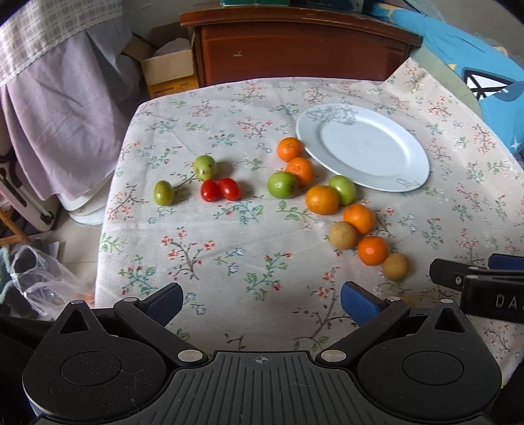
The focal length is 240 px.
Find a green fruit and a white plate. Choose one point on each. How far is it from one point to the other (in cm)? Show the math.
Green fruit: at (282, 183), depth ≈ 24.5 cm
White plate: at (353, 141), depth ≈ 32.4 cm
Gap in the image plane ≈ 13.8 cm
Depth gap = 32.4 - 24.5 = 7.9 cm
Distance = √(gap in the image plane² + depth gap²) = √(13.8² + 7.9²) = 15.9 cm
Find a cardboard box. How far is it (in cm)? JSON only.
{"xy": [172, 73], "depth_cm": 46.4}
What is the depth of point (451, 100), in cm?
31.1
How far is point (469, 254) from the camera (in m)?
0.220
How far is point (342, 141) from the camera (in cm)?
32.2
